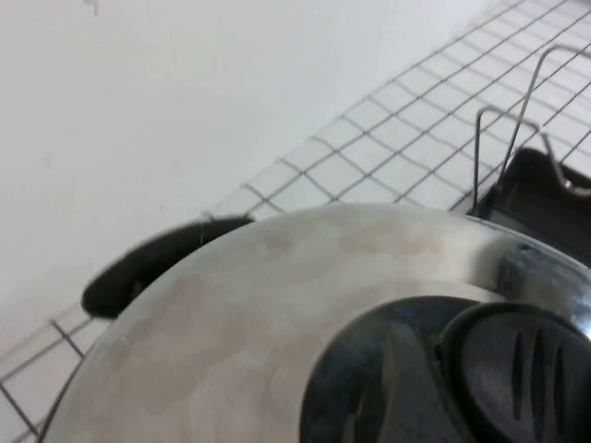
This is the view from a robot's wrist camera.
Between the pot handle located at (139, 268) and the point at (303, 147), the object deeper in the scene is the point at (303, 147).
